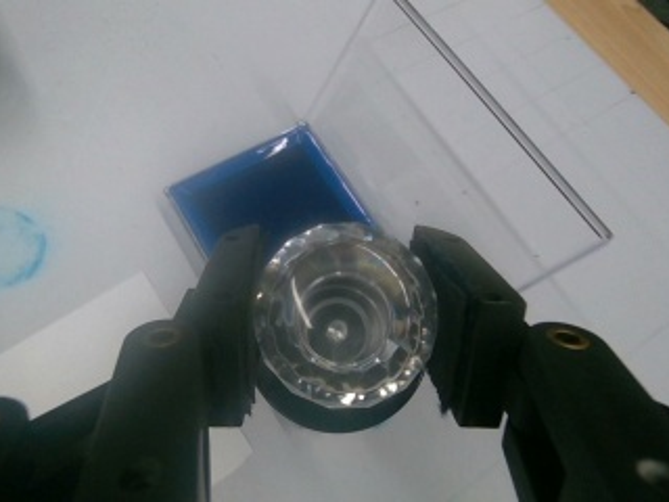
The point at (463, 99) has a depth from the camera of 11.7 inches.
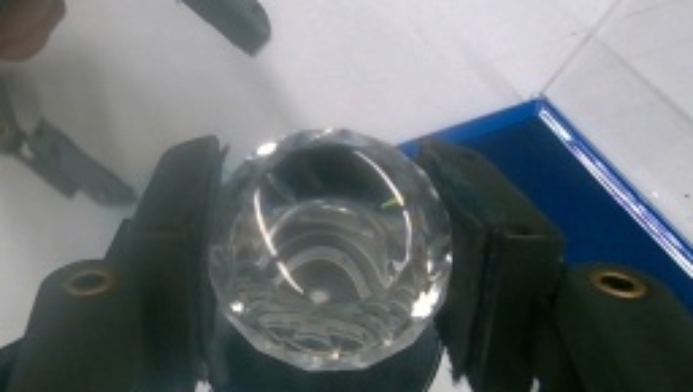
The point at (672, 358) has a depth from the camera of 2.5 inches.
